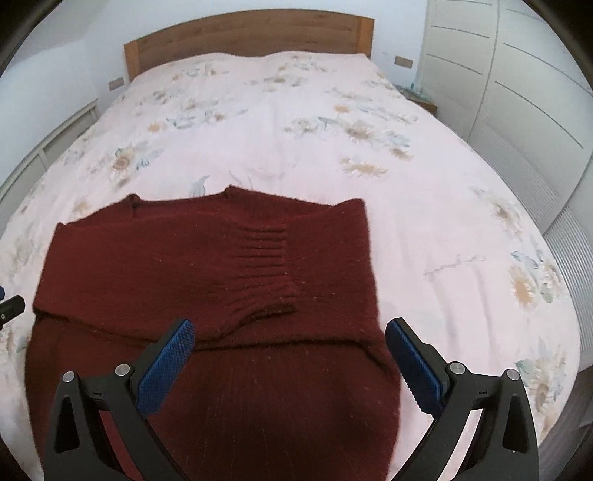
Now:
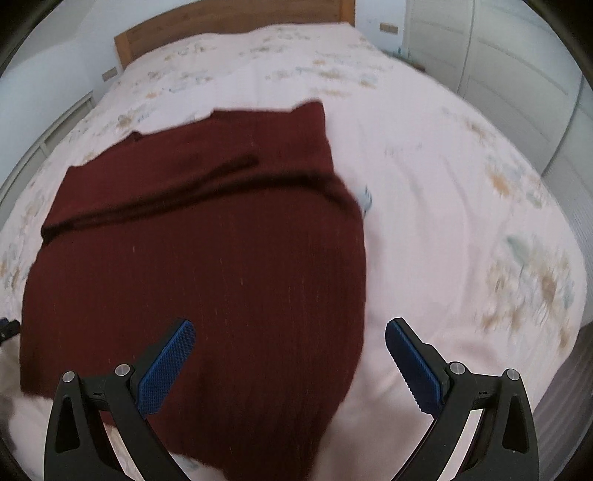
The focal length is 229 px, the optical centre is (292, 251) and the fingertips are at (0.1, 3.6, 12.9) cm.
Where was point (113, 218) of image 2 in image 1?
[113, 339]
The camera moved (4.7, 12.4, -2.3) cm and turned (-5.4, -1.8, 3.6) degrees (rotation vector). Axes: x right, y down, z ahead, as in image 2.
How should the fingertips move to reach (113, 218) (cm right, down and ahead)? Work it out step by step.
Same point in image 1: (113, 339)
Lens distortion: too large to triangulate
Depth by eye ≈ 20.0 cm
Right of the camera ≈ -20.4 cm
Down from the camera ≈ -3.8 cm
From the fingertips = (right, down, depth) − fingertips = (-20.4, -3.8, 20.0) − (0.1, 3.6, 12.9) = (-20.5, -7.4, 7.1) cm
If I closed now, would that point be between the fingertips? no
